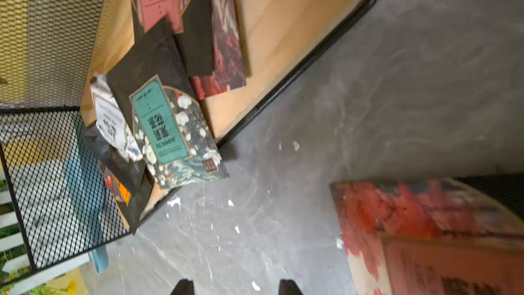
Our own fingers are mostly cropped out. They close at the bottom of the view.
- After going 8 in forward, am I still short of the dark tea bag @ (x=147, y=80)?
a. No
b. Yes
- a
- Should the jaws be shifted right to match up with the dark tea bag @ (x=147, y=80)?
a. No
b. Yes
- a
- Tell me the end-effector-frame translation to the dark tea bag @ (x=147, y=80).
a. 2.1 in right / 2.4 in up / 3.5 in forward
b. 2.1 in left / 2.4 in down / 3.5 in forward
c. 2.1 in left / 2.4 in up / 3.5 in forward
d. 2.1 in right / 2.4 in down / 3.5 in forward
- c
